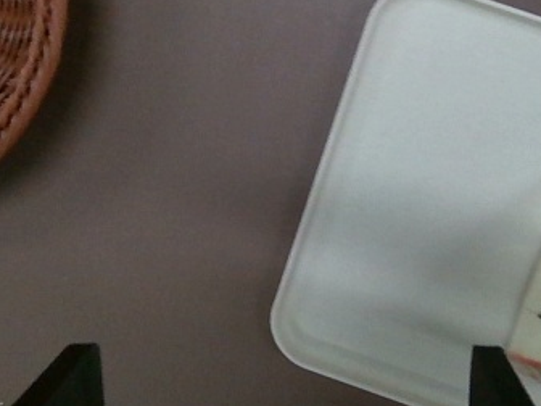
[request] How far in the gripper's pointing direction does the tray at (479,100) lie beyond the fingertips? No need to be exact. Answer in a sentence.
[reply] Ignoring sideways offset, the tray is ahead of the fingertips along the approach axis by 24 centimetres.
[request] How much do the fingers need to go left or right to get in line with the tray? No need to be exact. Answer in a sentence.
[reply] Measured sideways from the fingers, the position of the tray is 10 centimetres to the right.
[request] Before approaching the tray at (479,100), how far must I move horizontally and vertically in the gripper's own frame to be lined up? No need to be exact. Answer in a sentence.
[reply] The gripper should go 10 centimetres to the right and 5 centimetres up.
